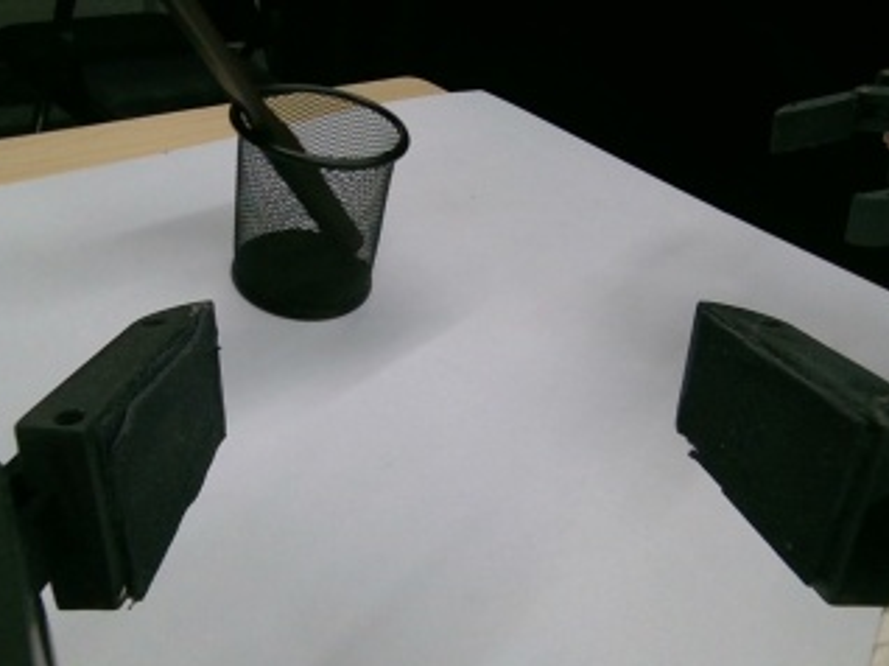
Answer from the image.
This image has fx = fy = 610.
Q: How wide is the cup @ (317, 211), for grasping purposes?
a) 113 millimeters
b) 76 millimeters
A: b) 76 millimeters
